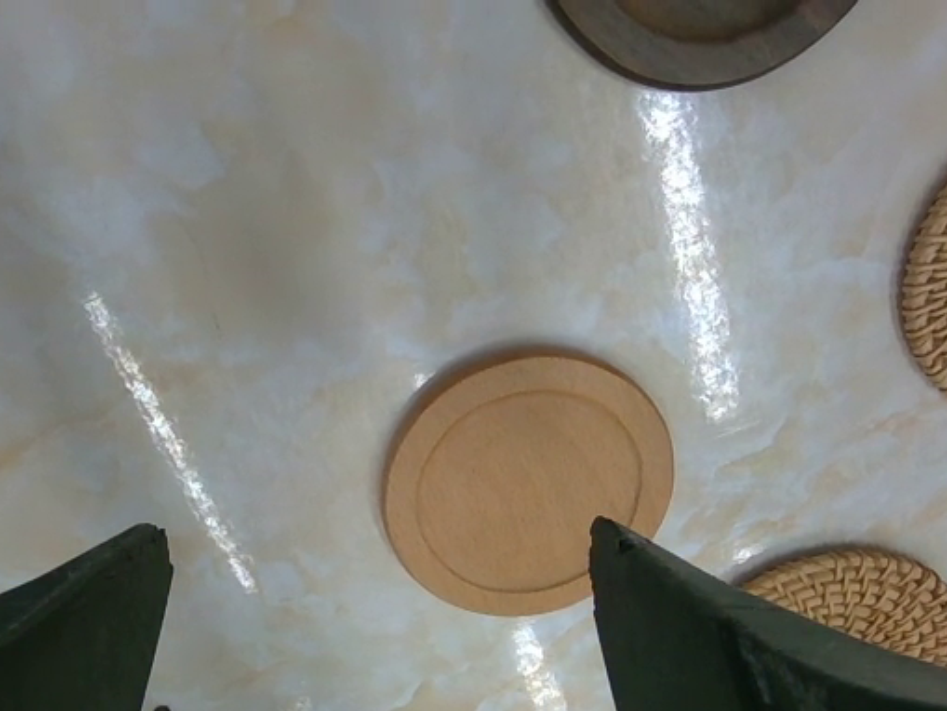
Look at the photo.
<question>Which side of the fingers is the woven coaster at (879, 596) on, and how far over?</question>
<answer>17.4 cm right.</answer>
